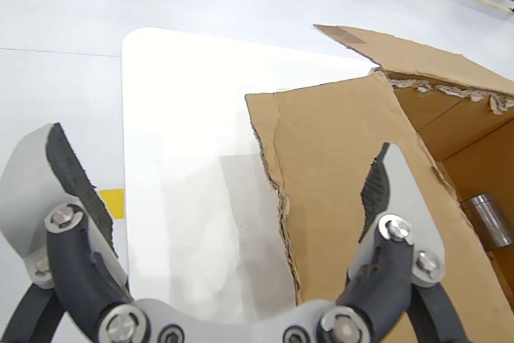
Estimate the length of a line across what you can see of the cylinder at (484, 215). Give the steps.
Real span ≈ 7.0 cm
Endpoints: (474, 196), (502, 247)
Span in pixels = √((502 − 474)² + (247 − 196)²) = 58 px
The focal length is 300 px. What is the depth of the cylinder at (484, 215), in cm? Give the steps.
Depth = focal length × real span / span in pixels = 300 × 7.0 / 58 = 36.2 cm
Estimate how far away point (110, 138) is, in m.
1.038
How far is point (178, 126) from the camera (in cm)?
34.1
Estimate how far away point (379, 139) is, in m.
0.219
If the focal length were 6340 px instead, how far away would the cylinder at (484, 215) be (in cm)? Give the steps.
Depth = focal length × real span / span in pixels = 6340 × 7.0 / 58 = 765.2 cm
